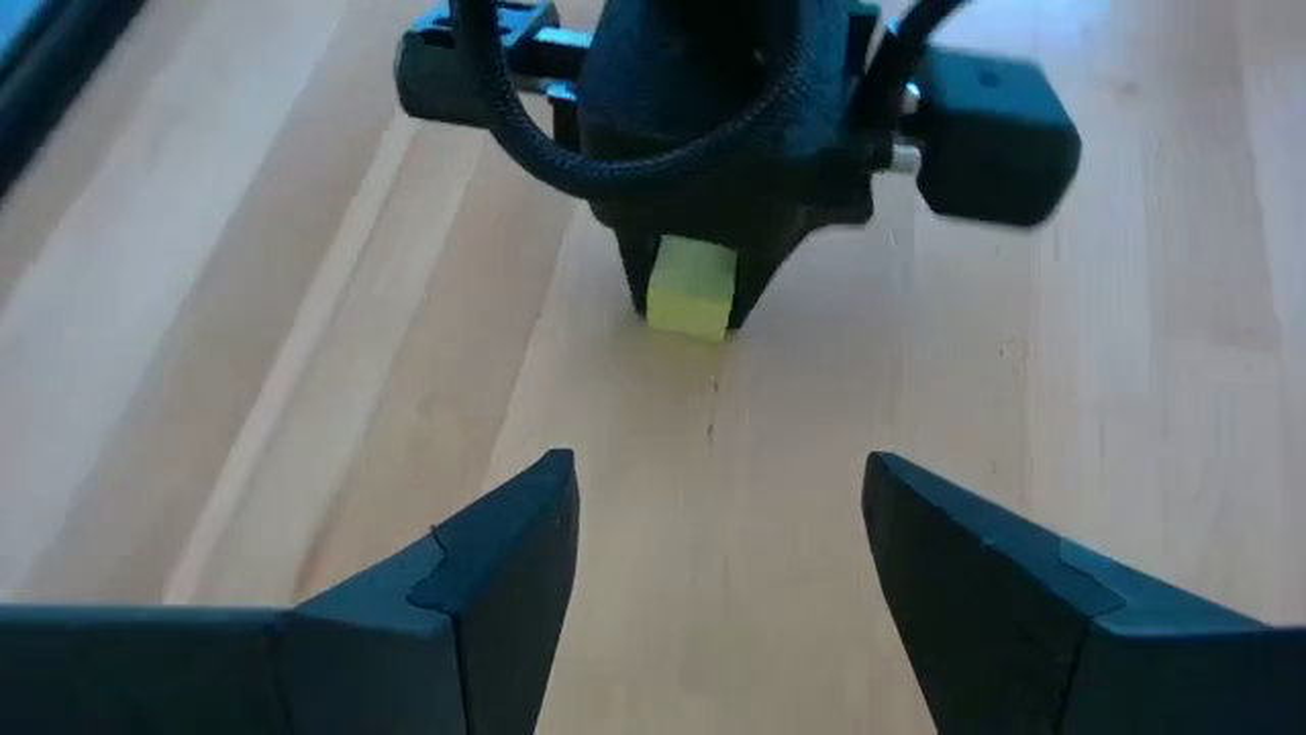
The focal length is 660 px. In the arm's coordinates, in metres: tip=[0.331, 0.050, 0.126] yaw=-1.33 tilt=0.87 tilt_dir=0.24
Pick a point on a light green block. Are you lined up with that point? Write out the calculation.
Light green block: at (690, 282)
Going straight down, the gripper lands at: (689, 621)
Gap right in the image ≈ 0.001 m
Gap up in the image ≈ 0.107 m
Image right, in the arm's axes = (cos(yaw), sin(yaw)) = (cos(-1.33), sin(-1.33)) = (0.238, -0.971)
Image up, in the arm's axes = (-sin(yaw), cos(yaw)) = (0.971, 0.238)
Move = gap right × image right + gap up × image up = 0.001 × (0.238, -0.971) + 0.107 × (0.971, 0.238) = (0.104, 0.024) m
Target = tip + move = (0.331, 0.050) + (0.104, 0.024) = (0.435, 0.074) m
Distance to move = √(0.104² + 0.024²) = 0.107 m
Lined up (within 0.02 m)? 0.107 ≥ 0.02, so no
